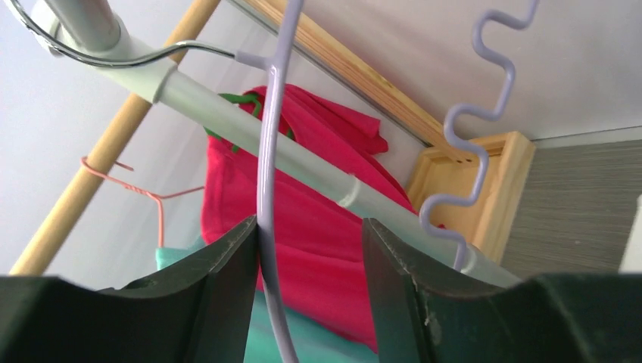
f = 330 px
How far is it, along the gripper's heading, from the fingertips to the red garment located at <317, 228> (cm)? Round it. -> The red garment located at <317, 228> is 14 cm ahead.
